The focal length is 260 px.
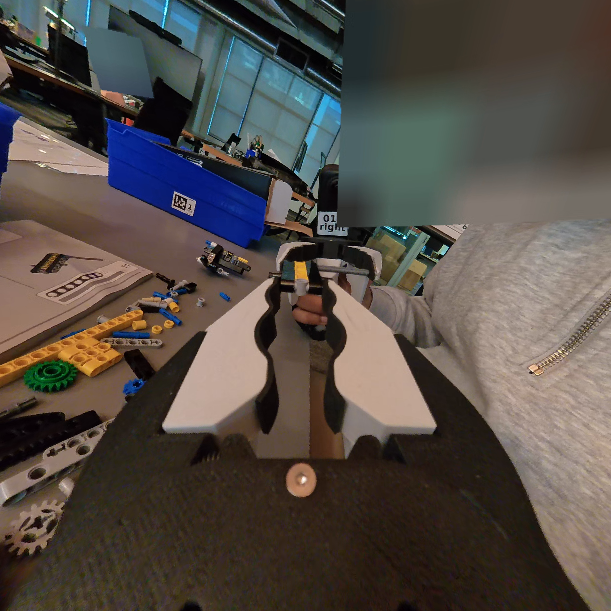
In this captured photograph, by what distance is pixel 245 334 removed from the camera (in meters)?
0.09

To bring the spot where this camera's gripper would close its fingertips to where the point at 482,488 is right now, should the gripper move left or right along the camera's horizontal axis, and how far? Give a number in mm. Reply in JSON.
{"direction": "right", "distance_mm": 36}

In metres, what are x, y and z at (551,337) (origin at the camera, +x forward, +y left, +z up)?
(0.166, -0.159, -0.021)

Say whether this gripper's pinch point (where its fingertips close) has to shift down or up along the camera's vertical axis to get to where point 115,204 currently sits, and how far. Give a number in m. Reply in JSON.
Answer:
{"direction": "up", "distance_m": 0.145}

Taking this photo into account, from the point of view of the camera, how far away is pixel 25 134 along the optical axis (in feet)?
1.58

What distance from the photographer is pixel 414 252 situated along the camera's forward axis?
12.539ft

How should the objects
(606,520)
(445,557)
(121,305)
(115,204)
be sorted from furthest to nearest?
(115,204), (121,305), (606,520), (445,557)

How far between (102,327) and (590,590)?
30.9cm

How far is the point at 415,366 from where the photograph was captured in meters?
0.08

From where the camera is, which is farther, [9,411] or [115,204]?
[115,204]

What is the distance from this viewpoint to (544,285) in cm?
18.3

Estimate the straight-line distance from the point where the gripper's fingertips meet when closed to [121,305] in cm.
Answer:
18.0

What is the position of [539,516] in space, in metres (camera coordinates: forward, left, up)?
(0.137, -0.125, -0.113)

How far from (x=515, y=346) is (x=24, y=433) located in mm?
289

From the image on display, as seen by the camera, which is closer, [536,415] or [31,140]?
[536,415]

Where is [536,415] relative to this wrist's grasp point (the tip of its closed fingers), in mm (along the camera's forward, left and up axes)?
(1, -139, -81)

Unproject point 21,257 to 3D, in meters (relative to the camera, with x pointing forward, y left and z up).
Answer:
(0.214, 0.237, 0.040)

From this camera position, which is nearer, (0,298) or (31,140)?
(0,298)

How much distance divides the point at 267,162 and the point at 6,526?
1.84 m

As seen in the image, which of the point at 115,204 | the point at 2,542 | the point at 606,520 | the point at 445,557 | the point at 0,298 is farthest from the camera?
the point at 115,204

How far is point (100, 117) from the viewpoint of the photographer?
2026mm

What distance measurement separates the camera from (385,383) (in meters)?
0.07

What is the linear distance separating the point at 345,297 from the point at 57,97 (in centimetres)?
288.5

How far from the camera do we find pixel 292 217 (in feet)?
11.54

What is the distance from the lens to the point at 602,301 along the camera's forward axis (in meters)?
0.15

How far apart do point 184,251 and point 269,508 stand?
391 millimetres

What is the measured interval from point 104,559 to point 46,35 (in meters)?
7.35
